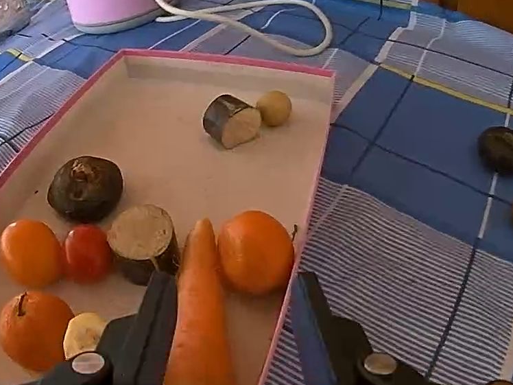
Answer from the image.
Which way across the photo must the dark round fruit seen at (503, 148) be dragged so that it reaches the pink-rimmed tray seen at (137, 114)? Answer right or left. -> Left.
The dark brown cylindrical chunk seen at (140, 235) stays where it is. Does the orange seen at (255, 244) need to be moved left or right to reach it? -> Left.
Direction in the image for moving the dark round fruit seen at (503, 148) to the dark brown cylindrical chunk seen at (140, 235)? Answer up or down. -> Down.
